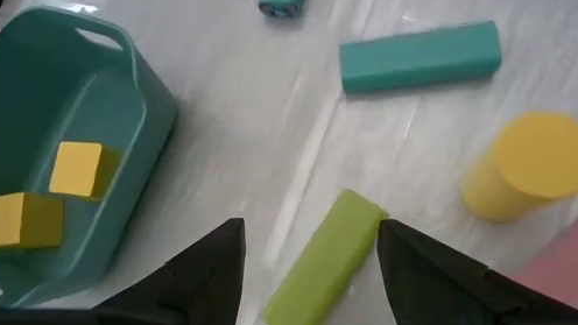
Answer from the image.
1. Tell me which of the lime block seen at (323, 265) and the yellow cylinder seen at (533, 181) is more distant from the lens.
the lime block
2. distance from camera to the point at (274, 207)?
about 20.9cm
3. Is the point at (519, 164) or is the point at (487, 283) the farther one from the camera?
the point at (519, 164)
